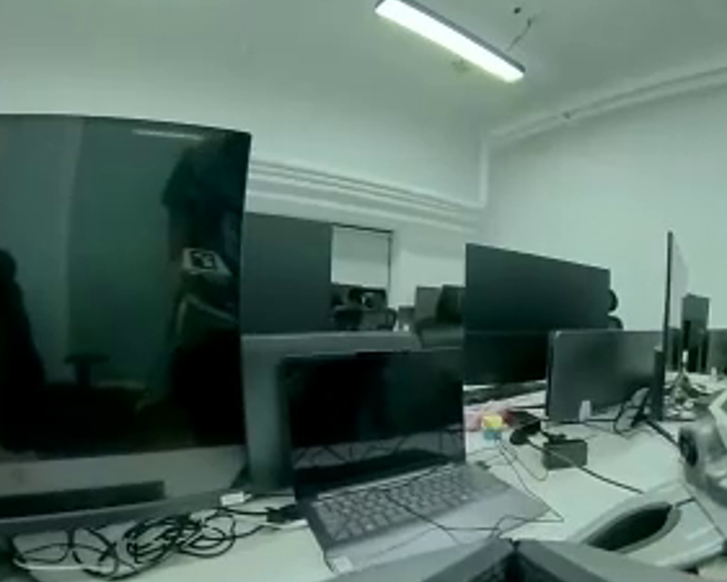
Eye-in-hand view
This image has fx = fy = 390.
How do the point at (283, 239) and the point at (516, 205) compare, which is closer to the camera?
The point at (283, 239).
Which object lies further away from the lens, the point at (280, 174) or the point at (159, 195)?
The point at (280, 174).
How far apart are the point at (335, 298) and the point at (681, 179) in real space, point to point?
About 2.75 meters.
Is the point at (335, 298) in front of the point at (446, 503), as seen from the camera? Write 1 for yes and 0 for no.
0
